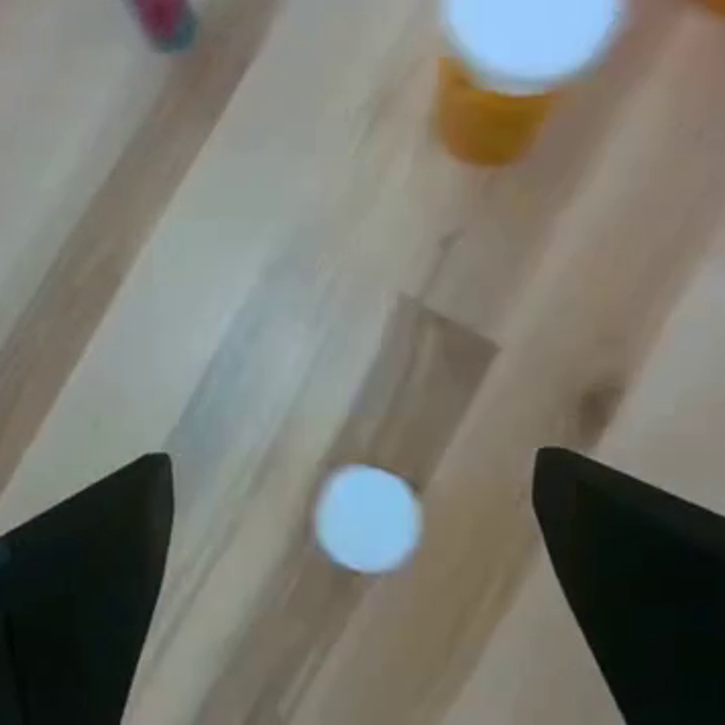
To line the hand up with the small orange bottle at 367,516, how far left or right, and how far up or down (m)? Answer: 0.010 right / 0.039 down
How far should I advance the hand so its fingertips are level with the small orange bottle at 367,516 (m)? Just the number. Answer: 0.050
